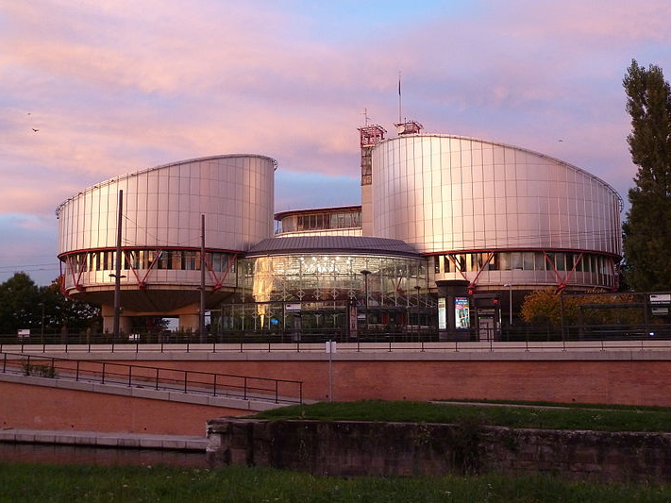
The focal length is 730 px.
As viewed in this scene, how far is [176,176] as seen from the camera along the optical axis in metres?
75.9

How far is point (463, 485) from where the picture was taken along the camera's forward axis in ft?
44.2

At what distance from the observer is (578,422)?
20074 millimetres

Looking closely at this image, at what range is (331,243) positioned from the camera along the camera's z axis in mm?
74938

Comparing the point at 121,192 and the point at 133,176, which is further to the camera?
the point at 133,176

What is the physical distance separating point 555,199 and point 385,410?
59.9 meters

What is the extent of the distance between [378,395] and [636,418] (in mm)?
13520

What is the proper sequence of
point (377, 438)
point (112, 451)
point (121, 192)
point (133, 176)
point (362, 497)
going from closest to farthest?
point (362, 497), point (377, 438), point (112, 451), point (121, 192), point (133, 176)

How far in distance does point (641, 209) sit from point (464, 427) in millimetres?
31816

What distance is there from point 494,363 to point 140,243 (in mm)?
50987

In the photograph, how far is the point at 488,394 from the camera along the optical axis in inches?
1207

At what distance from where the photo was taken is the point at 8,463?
19686 millimetres

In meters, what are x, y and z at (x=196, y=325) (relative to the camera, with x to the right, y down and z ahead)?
(-14.83, 7.87, 78.40)

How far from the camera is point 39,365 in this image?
34661mm

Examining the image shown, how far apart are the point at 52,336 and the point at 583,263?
182ft

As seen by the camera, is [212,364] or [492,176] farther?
[492,176]

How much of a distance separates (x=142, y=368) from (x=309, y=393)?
850 centimetres

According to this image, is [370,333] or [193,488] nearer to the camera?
[193,488]

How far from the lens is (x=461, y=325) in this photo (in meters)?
40.0

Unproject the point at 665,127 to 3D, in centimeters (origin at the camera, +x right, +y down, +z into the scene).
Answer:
(2073, -776, 4636)

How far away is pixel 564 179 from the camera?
78.9 metres

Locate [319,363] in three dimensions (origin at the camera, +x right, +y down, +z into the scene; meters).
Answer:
(-0.73, 5.09, 33.28)

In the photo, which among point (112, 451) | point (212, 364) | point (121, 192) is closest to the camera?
point (112, 451)
